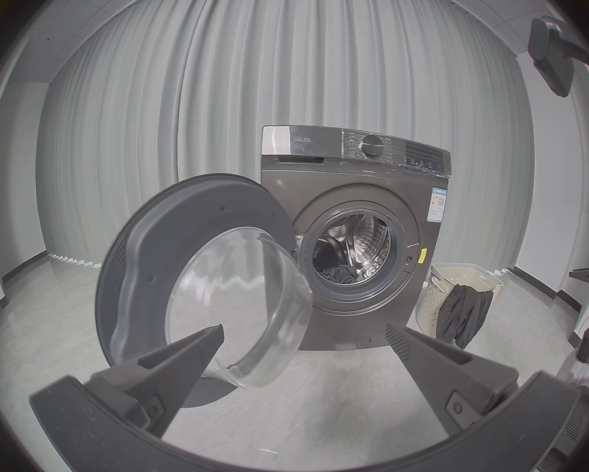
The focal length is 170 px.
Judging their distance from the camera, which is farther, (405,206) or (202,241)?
(405,206)

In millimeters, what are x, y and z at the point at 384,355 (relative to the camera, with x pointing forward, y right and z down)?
(627, 412, 550)

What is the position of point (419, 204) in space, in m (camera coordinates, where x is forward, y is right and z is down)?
(0.464, 0.392, -0.101)

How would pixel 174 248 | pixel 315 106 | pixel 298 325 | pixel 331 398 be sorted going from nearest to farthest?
pixel 174 248 → pixel 298 325 → pixel 331 398 → pixel 315 106

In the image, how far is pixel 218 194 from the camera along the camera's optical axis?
230 millimetres

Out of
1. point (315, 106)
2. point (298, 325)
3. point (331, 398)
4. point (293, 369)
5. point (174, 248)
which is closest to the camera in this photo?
point (174, 248)

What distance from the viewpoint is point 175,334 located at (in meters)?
0.187

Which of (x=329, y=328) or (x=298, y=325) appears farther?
(x=329, y=328)

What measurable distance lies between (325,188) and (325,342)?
61.2cm

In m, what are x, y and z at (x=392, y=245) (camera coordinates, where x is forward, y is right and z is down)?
(0.542, 0.338, 0.032)

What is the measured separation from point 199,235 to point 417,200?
577mm

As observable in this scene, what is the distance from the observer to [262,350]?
0.371 m

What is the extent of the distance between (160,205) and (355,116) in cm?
109.7

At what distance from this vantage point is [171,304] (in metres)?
0.182

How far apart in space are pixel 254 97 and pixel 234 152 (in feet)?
1.143

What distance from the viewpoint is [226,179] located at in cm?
24.5

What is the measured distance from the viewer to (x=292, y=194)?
47.9cm

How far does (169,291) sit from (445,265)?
1.141 meters

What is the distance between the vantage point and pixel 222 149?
928 mm

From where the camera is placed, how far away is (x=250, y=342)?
36.2 cm

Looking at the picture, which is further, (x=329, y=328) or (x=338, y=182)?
(x=329, y=328)

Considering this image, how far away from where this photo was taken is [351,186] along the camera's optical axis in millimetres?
468

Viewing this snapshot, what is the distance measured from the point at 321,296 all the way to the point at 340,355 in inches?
13.68
